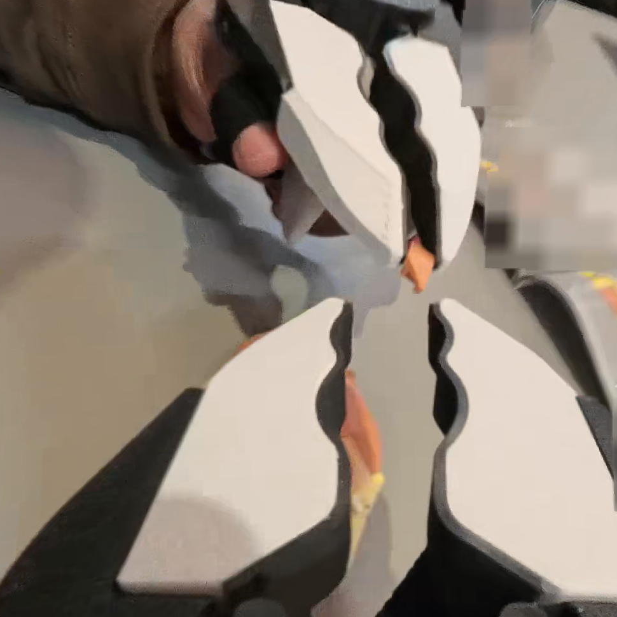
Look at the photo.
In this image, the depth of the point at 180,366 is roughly 23.2 cm.
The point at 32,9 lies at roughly 26.5 cm from the camera.
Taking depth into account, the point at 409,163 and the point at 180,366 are 13.2 cm apart.
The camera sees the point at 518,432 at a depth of 8.1 cm.
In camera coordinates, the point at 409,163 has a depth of 16.1 cm.
